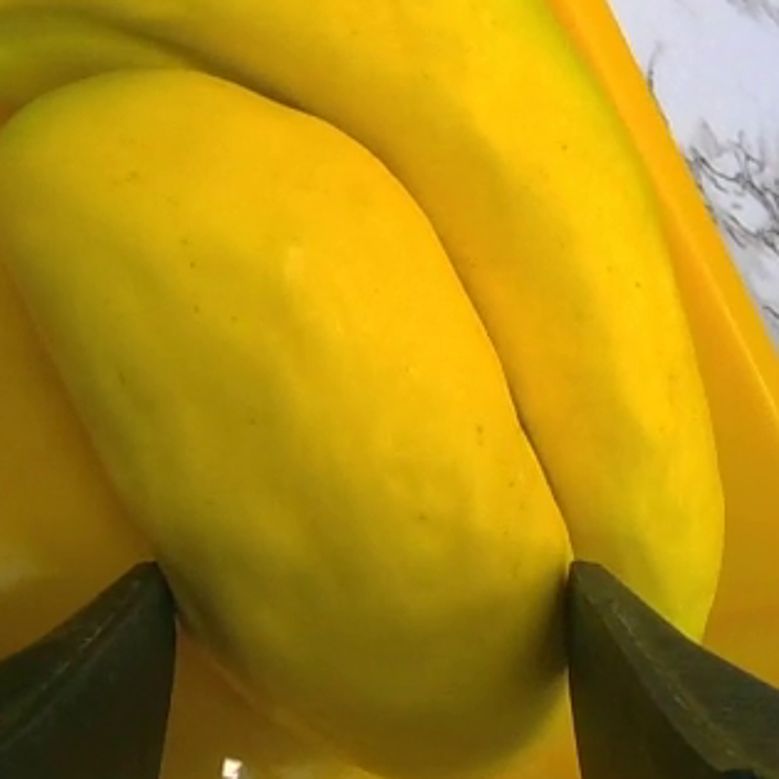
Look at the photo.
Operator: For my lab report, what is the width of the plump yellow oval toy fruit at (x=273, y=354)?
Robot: 2.0 inches
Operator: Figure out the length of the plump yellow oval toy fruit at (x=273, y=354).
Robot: 4.0 inches
